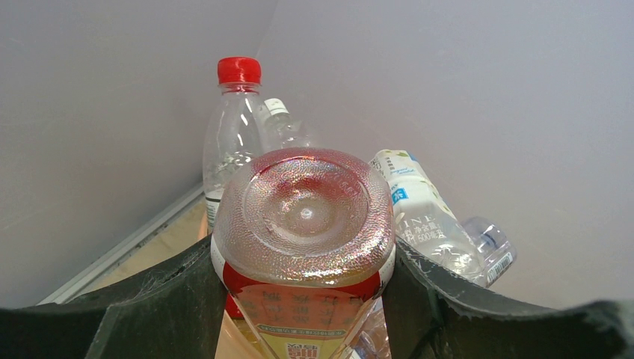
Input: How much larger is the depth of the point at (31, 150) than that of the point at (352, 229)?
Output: About 16.4 centimetres.
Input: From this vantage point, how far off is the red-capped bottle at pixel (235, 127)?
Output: About 22.4 centimetres.
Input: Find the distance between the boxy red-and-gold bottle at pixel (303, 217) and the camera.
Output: About 10.7 centimetres.
